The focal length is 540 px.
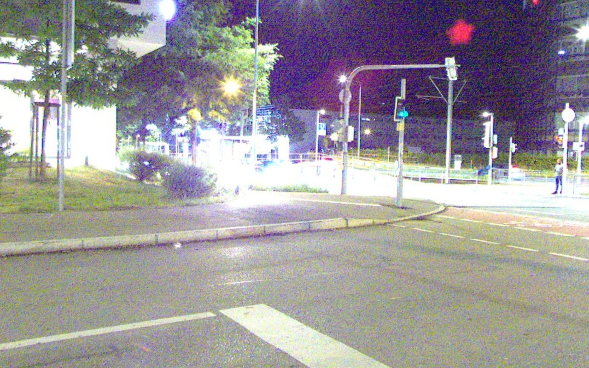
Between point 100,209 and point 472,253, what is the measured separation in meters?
6.08

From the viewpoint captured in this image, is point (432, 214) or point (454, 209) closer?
point (432, 214)

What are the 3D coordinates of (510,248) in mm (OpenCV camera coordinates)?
(3270, 935, 8840)

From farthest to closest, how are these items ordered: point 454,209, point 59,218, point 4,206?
point 454,209 → point 4,206 → point 59,218

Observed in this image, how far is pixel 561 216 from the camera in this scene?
1401 centimetres

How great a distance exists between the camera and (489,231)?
10782 mm

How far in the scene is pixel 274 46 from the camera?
3275cm

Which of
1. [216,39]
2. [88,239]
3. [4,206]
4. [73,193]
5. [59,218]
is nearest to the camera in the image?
[88,239]

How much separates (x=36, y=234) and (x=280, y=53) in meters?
29.2

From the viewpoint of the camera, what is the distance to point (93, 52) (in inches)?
566

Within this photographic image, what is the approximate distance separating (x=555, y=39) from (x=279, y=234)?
206ft

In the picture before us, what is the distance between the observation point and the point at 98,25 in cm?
1348

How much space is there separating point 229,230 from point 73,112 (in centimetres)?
1366

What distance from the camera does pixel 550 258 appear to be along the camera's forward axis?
26.5ft

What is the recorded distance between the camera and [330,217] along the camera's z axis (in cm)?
1064

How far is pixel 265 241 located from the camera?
8.17 m

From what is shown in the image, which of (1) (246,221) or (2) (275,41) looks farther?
(2) (275,41)

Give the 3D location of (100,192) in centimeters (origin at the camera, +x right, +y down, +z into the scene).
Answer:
(-427, 20, 1141)

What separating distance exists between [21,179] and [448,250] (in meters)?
10.3

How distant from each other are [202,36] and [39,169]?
21.4 meters

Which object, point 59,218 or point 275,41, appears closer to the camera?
point 59,218

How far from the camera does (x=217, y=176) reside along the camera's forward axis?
13.0 m

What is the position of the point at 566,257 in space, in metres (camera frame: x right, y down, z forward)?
(3.79, 0.98, 8.22)
